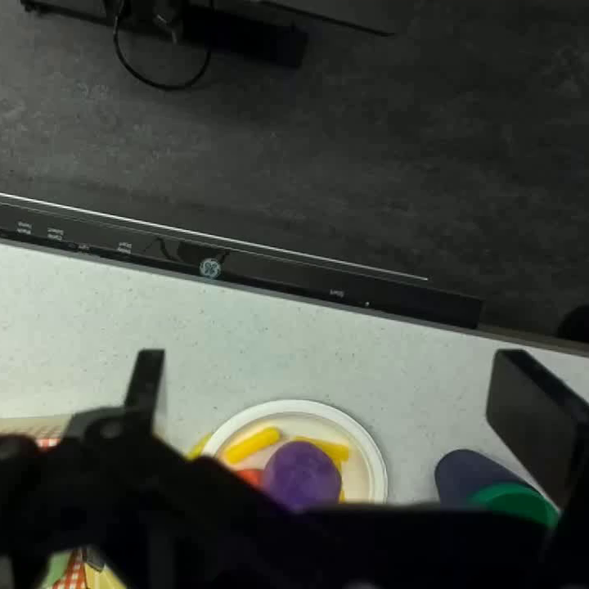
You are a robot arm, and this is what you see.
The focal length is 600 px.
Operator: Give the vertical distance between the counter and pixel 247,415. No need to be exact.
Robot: Approximately 17 mm
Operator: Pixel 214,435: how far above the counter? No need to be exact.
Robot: Approximately 15 mm
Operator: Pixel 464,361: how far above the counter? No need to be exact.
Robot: Approximately 0 mm
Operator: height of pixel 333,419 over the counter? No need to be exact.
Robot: Approximately 18 mm
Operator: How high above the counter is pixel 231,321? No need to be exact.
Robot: Approximately 0 mm
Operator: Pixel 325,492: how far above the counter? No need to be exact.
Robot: Approximately 78 mm
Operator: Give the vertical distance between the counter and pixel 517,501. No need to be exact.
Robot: Approximately 101 mm
